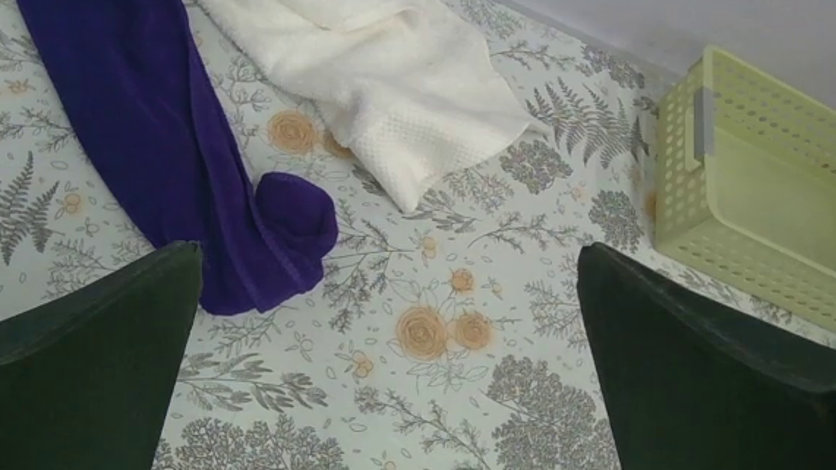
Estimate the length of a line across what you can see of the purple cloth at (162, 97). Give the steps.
True span ~ 9.9 cm
Edge pixels: (86, 152), (204, 68)
Apparent span = sqrt((204 - 86)**2 + (152 - 68)**2) = 145 px
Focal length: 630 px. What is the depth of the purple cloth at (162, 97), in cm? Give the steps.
Depth = focal length * true span / apparent span = 630 * 9.9 / 145 = 43.0 cm
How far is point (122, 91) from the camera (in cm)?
43.5
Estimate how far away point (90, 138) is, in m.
0.423
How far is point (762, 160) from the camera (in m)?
0.687
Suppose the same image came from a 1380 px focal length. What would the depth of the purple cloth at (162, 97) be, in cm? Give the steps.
Depth = focal length * true span / apparent span = 1380 * 9.9 / 145 = 94.2 cm
